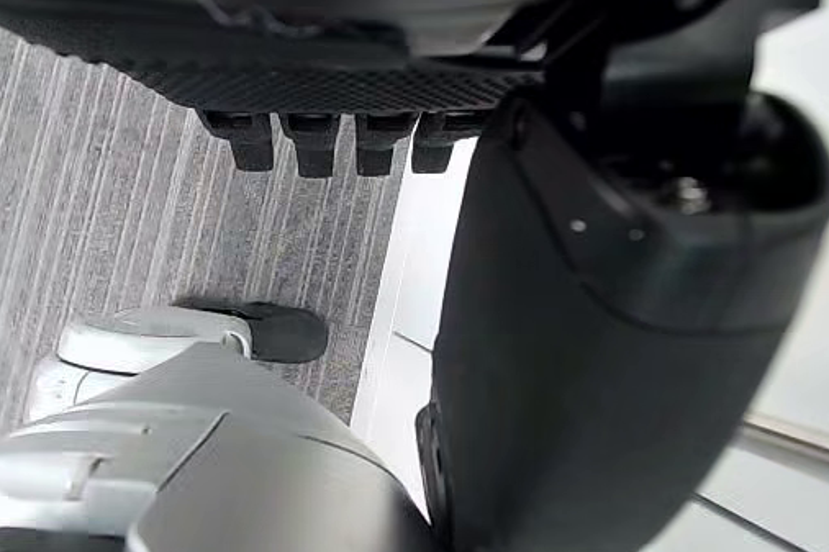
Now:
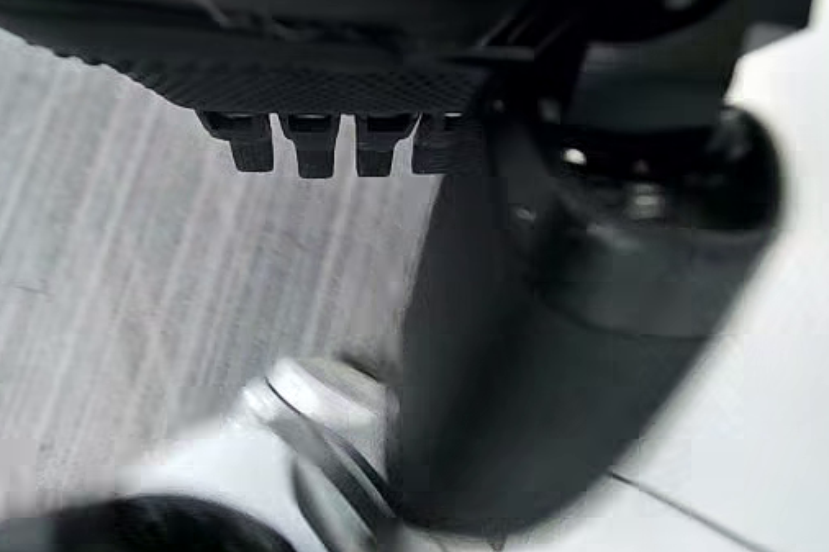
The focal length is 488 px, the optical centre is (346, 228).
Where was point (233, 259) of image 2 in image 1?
[62, 160]
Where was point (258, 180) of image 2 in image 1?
[87, 67]
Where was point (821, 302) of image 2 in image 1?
hidden
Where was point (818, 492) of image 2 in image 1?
hidden
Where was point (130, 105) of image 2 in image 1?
out of view
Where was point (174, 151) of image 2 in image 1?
out of view
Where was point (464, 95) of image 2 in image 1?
on the gripper
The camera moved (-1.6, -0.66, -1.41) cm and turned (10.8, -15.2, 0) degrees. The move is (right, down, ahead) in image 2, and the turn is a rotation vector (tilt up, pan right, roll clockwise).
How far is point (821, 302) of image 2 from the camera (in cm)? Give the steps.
Match in image 1: hidden, so can't triangulate
Depth by eye ~ 23.0 cm
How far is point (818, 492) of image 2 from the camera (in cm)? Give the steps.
Match in image 1: hidden, so can't triangulate
Depth by eye ~ 22.2 cm
